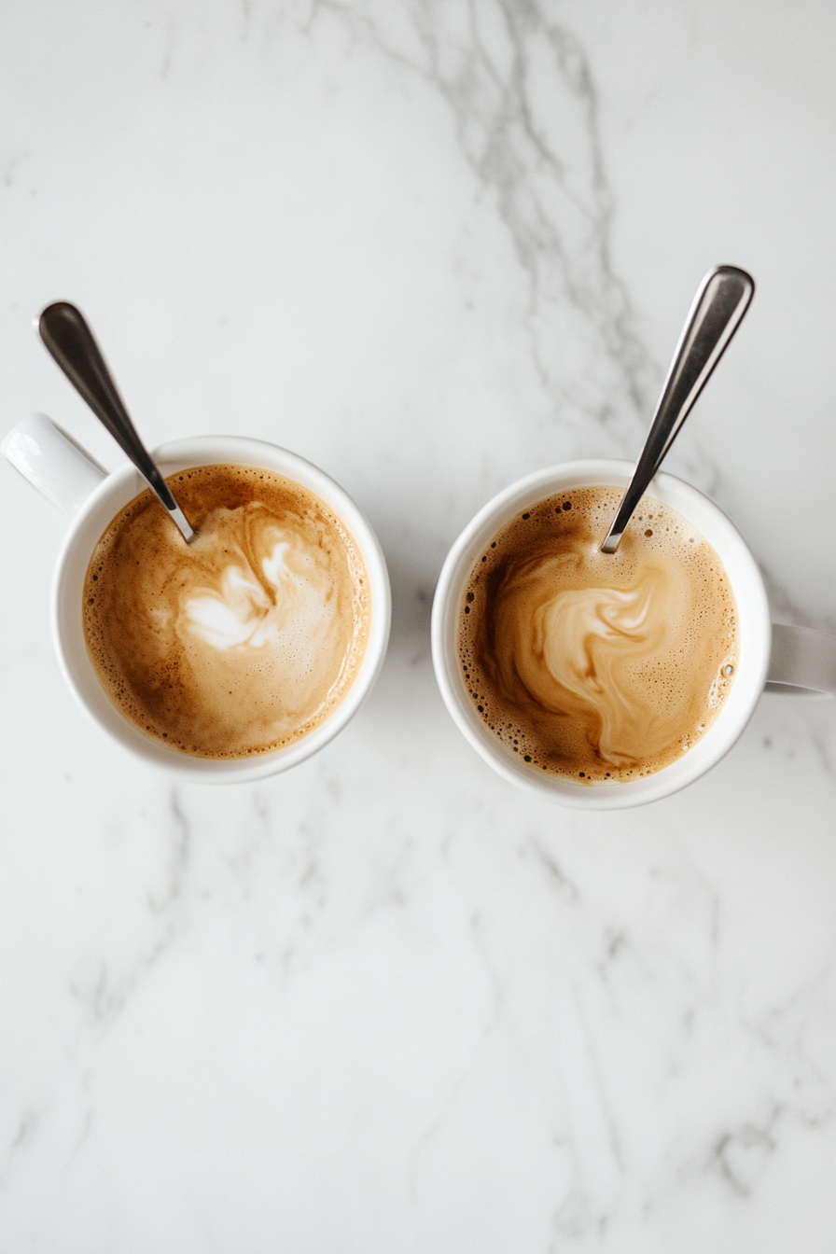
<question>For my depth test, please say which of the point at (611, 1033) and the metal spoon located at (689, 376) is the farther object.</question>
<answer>point at (611, 1033)</answer>
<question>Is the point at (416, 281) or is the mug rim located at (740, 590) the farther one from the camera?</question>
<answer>point at (416, 281)</answer>
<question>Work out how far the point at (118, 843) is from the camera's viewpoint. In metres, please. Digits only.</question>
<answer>0.359</answer>
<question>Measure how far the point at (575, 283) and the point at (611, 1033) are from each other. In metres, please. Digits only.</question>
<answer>0.232</answer>
